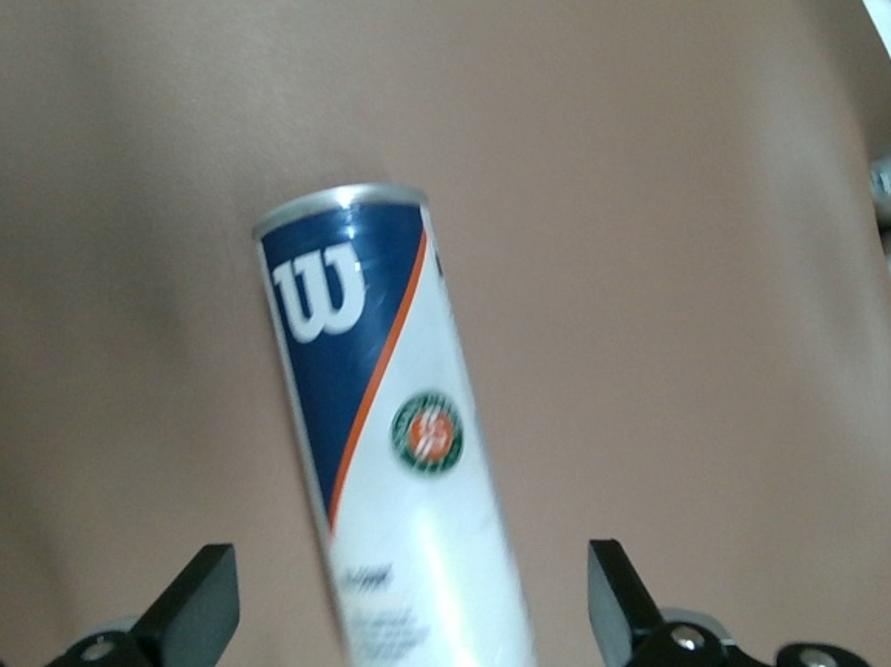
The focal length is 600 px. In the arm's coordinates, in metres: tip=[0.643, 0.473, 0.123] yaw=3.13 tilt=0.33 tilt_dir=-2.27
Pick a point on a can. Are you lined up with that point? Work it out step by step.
Can: at (397, 454)
Going straight down, the gripper lands at: (399, 531)
Offset right in the picture ≈ 0.000 m
Offset up in the picture ≈ 0.025 m
Picture right, in the arm's axes = (cos(yaw), sin(yaw)) = (cos(3.13), sin(3.13)) = (-1.000, 0.012)
Picture up, in the arm's axes = (-sin(yaw), cos(yaw)) = (-0.012, -1.000)
Move = offset right × picture right + offset up × picture up = 0.000 × (-1.000, 0.012) + 0.025 × (-0.012, -1.000) = (0.000, -0.025) m
New position = tip + move = (0.643, 0.473) + (0.000, -0.025) = (0.643, 0.448) m
Length of the move = √(0.000² + (-0.025)²) = 0.025 m
Lined up (within 0.02 m)? 0.025 ≥ 0.02, so no
